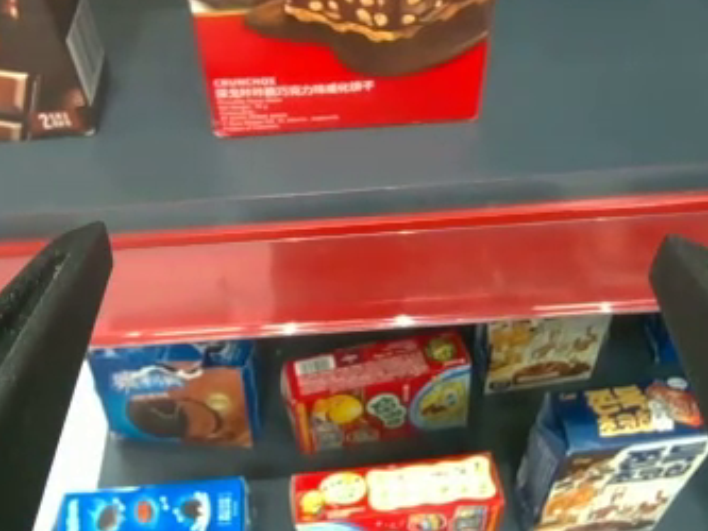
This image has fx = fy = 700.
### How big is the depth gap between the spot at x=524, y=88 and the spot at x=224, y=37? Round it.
~4 centimeters.

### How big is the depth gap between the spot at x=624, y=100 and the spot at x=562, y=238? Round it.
~4 centimeters.

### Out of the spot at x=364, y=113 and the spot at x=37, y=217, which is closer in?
The spot at x=37, y=217.

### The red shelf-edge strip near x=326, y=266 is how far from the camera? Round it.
~23 centimeters.

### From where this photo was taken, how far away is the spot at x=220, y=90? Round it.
~25 centimeters.

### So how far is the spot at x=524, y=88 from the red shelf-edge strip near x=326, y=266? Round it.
~11 centimeters.

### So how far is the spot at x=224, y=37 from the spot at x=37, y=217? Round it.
~9 centimeters.

